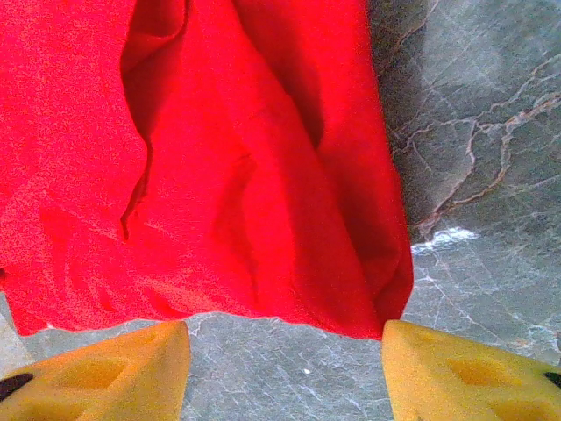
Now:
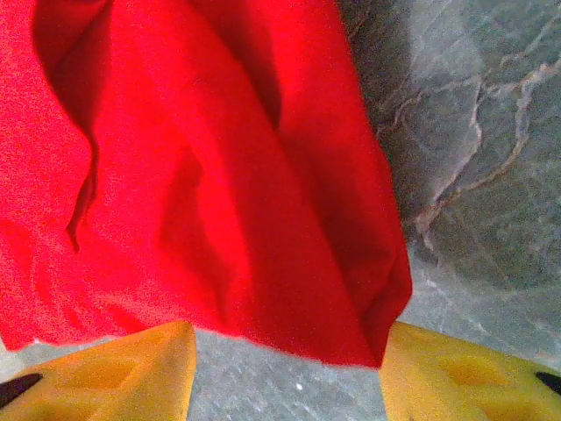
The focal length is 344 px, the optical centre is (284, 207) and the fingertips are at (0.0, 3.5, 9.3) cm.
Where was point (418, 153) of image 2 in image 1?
[424, 172]
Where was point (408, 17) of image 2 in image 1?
[422, 67]
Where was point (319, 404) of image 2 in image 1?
[324, 387]
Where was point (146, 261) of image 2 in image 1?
[195, 250]
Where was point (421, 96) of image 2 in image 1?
[428, 128]
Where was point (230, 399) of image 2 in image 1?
[239, 384]
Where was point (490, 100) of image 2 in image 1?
[482, 135]
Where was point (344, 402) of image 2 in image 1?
[347, 384]
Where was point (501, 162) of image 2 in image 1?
[489, 183]
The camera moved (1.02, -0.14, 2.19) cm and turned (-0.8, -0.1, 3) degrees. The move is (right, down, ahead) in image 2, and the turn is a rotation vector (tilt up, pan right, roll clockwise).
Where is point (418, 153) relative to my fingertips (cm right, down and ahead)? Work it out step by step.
In image 1: (424, 172)
Lens distortion: small
Corrected for the turn = (424, 172) rotated by (0.8, 0.1, -3) degrees = (423, 160)
Shift in y = 160 - 153 = 7 px, too small to triangulate
Depth by eye ~ 8.8 cm
Right of the camera = (x - centre x) * depth / focal length = (418 - 284) * 8.8 / 344 = 3.4 cm
Down from the camera = (y - centre y) * depth / focal length = (153 - 207) * 8.8 / 344 = -1.4 cm
Offset = (right, down, depth) - fingertips = (3.4, -1.4, 8.8) - (0.0, 3.5, 9.3) = (3.4, -4.9, -0.5) cm
Would the fingertips close on that exact spot? no
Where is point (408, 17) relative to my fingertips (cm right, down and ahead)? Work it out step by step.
In image 1: (422, 67)
Lens distortion: small
Corrected for the turn = (422, 67) rotated by (0.8, 0.1, -3) degrees = (416, 54)
Shift in y = 54 - 17 = 37 px
Pixels from centre = 54 - 207 = -153 px
Depth = (focal length * move down - pixels from centre * move ahead) / shift = (344 * (-0.14) - (-153) * 2.19) / 37 = (-48.16 - (-335.07)) / 37 = 286.91 / 37 = 7.8 cm
Right of the camera = (x - centre x) * depth / focal length = (408 - 284) * 7.8 / 344 = 2.8 cm
Down from the camera = (y - centre y) * depth / focal length = (17 - 207) * 7.8 / 344 = -4.3 cm
Offset = (right, down, depth) - fingertips = (2.8, -4.3, 7.8) - (0.0, 3.5, 9.3) = (2.8, -7.8, -1.5) cm
Would the fingertips close on that exact spot? no
